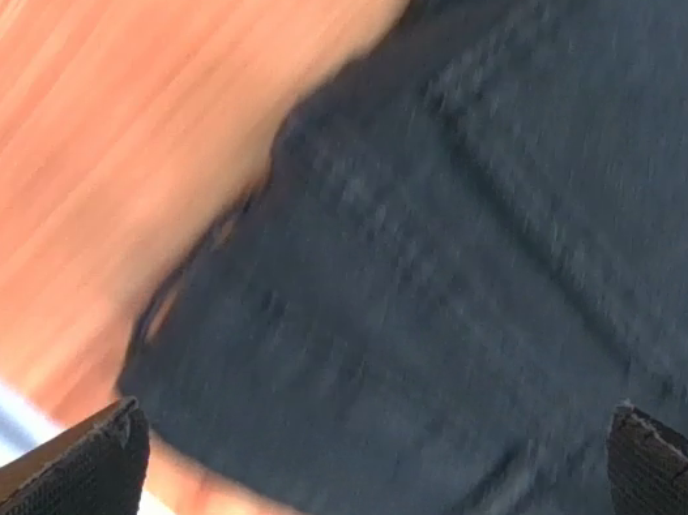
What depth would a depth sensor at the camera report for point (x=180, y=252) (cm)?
27.3cm
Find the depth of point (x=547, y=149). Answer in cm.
25.9cm
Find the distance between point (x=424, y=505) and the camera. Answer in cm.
28.4cm
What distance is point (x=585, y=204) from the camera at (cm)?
26.2cm
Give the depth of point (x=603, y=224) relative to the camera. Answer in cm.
26.3cm
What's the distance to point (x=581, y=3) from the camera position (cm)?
24.9cm
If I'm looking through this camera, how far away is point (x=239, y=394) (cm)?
27.9cm
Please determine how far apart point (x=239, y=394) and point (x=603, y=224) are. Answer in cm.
12.9cm
